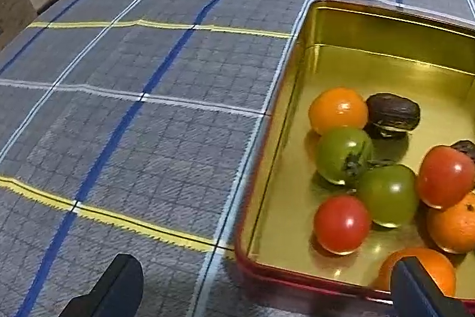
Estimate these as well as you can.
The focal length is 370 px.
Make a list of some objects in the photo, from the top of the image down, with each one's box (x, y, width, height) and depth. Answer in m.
orange fruit: [308, 87, 60, 48]; 0.232 m
dark dried mushroom: [366, 93, 54, 44]; 0.233 m
green tomato: [315, 127, 58, 58]; 0.206 m
green tomato: [356, 164, 63, 63]; 0.192 m
red tomato: [313, 195, 58, 60]; 0.184 m
orange fruit: [376, 246, 80, 51]; 0.160 m

